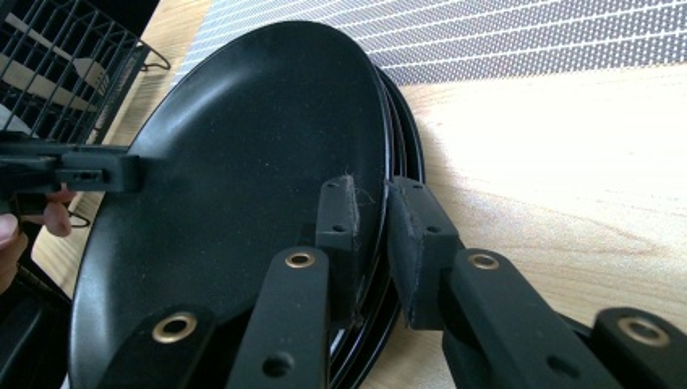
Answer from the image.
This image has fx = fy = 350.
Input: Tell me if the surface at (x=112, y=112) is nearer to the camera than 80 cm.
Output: yes
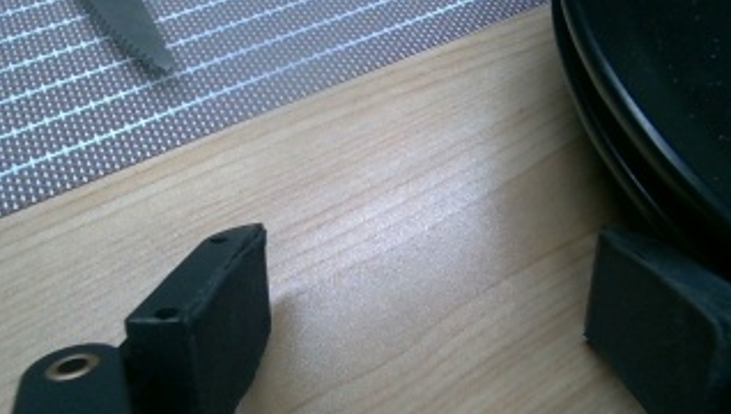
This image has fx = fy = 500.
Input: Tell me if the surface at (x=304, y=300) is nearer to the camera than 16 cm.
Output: yes
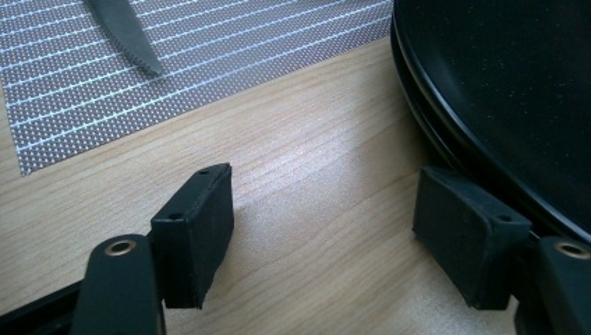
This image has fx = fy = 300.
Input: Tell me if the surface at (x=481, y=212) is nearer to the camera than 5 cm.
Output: no
